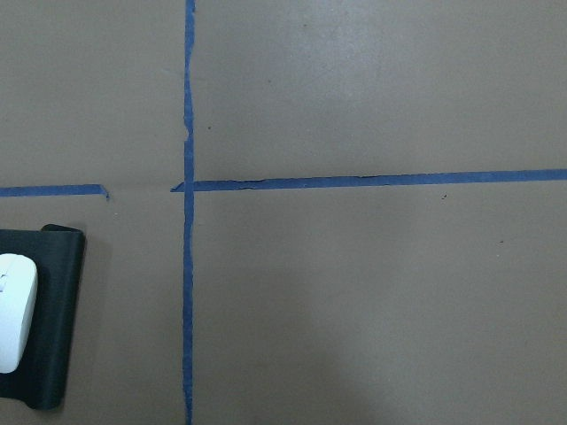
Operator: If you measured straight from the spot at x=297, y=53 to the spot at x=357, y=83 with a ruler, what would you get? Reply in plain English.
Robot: About 7cm.
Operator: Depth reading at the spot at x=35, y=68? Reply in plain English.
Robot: Somewhere near 42cm.
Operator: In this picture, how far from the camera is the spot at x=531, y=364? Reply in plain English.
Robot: Close to 37cm.
